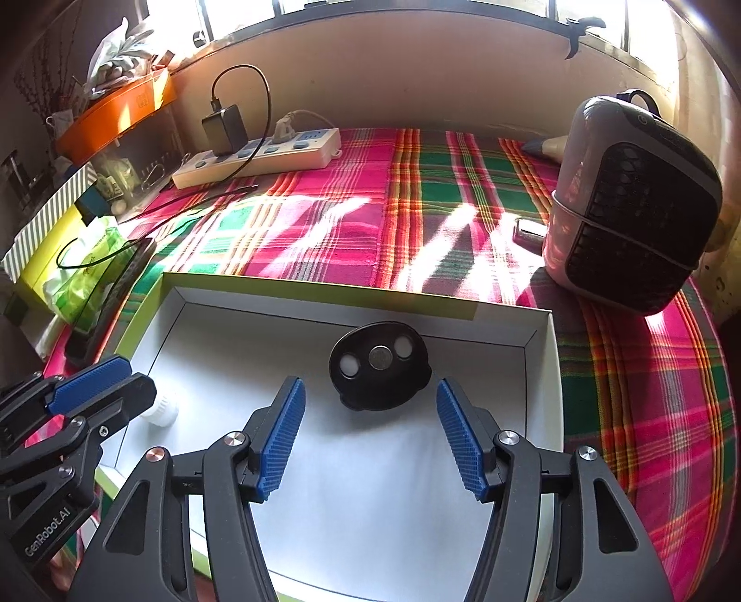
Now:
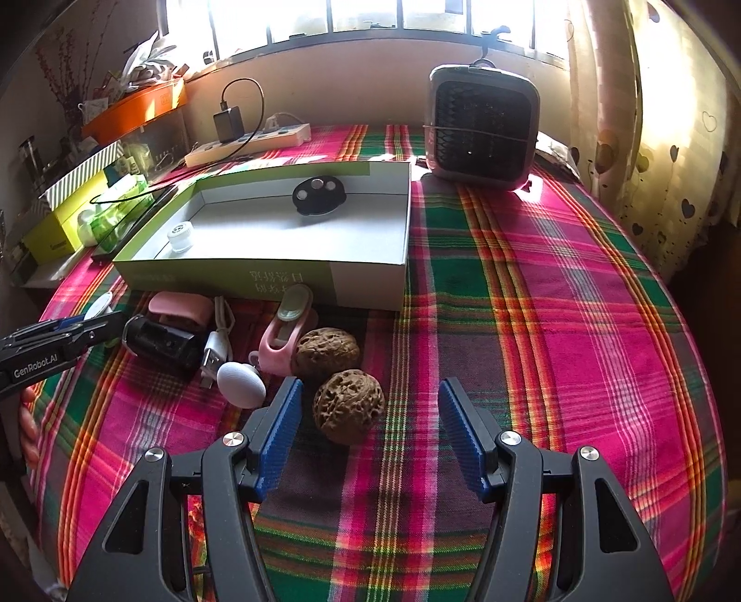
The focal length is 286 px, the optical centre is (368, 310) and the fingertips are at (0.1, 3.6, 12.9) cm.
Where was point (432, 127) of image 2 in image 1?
[577, 217]
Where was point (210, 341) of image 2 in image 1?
out of view
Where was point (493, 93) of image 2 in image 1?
[680, 183]
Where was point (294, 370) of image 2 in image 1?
out of view
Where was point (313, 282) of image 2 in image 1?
out of view
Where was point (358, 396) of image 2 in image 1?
out of view
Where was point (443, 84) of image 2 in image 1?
[614, 147]
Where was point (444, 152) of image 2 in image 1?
[581, 258]
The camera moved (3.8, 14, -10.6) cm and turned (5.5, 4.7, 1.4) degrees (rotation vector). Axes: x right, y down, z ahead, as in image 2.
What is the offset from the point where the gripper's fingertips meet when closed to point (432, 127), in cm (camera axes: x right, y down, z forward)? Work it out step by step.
In image 1: (577, 217)
Lens distortion: too large to triangulate
Depth by eye ≈ 23.7 cm
Right of the camera ≈ 6.3 cm
Down from the camera ≈ -18.2 cm
Offset = (right, down, depth) − fingertips = (6.3, -18.2, 23.7) − (0.1, 3.6, 12.9) = (6.2, -21.8, 10.8) cm
Between the fingers? no
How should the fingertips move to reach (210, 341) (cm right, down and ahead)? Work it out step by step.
In image 1: out of view, so can't triangulate
Depth by eye ≈ 13.5 cm
Right of the camera ≈ -8.4 cm
Down from the camera ≈ 1.7 cm
Offset = (right, down, depth) − fingertips = (-8.4, 1.7, 13.5) − (0.1, 3.6, 12.9) = (-8.5, -1.9, 0.6) cm
Between the fingers? no
